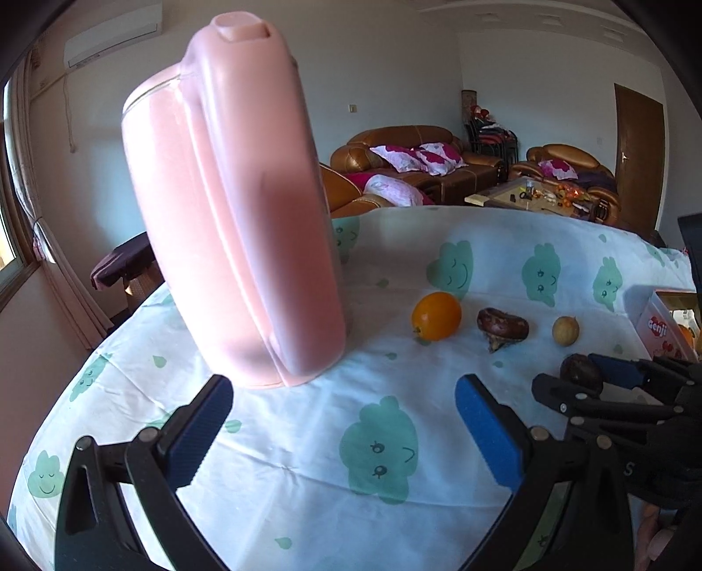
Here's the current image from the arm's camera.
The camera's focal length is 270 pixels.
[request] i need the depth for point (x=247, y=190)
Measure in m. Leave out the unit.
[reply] 0.067
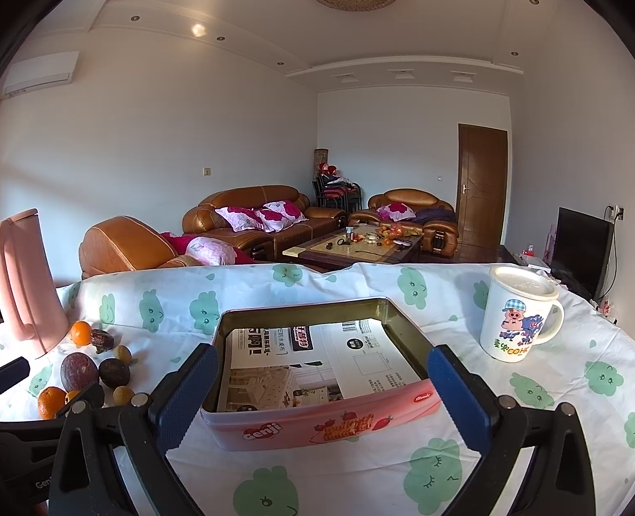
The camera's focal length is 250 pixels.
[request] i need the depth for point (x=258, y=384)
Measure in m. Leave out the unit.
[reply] 0.222
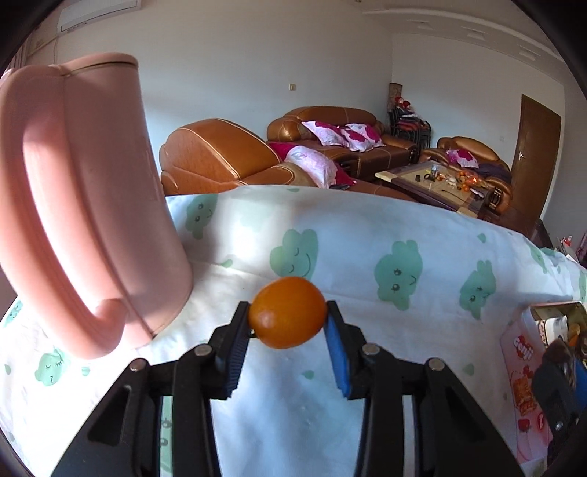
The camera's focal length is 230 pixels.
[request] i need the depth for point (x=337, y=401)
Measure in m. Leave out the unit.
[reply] 0.121
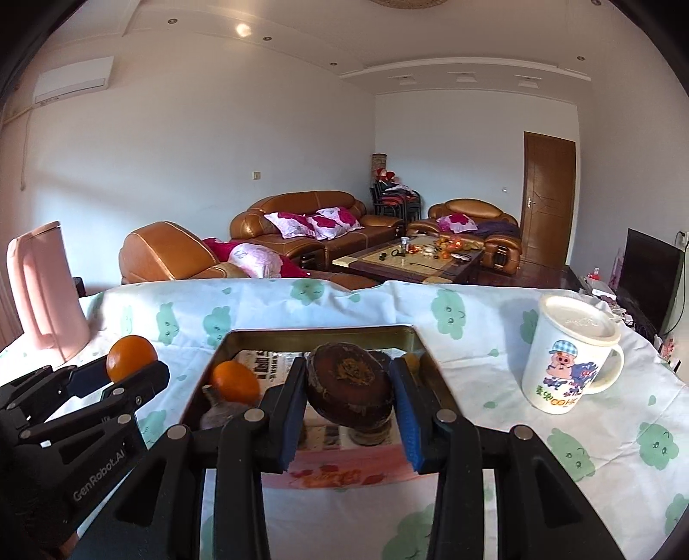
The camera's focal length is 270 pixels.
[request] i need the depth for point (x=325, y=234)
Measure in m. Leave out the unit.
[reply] 2.625
